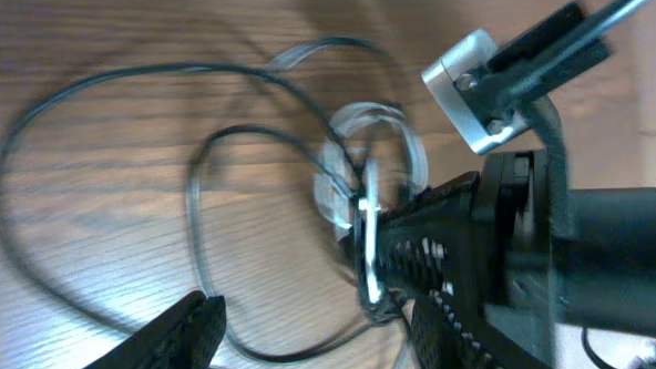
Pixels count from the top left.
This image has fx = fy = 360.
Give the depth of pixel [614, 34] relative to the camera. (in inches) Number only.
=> 23.4
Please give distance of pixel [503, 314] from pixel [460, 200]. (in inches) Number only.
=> 1.8
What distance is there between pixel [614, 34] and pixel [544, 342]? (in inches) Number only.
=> 27.0
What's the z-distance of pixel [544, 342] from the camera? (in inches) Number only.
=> 4.7
